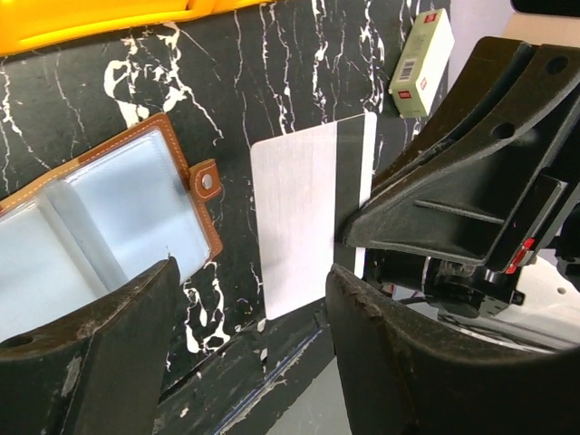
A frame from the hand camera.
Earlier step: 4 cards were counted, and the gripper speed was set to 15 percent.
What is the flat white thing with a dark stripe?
It looks like a plastic card with a magnetic stripe.

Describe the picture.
A black gripper holds a white striped card over a black marbled surface, with a brown-edged card holder with clear sleeves, a yellow object and a small box nearby.

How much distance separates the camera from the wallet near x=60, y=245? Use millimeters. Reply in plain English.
I'd estimate 184mm.

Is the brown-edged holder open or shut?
It is lying open.

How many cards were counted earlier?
4 cards were counted earlier.

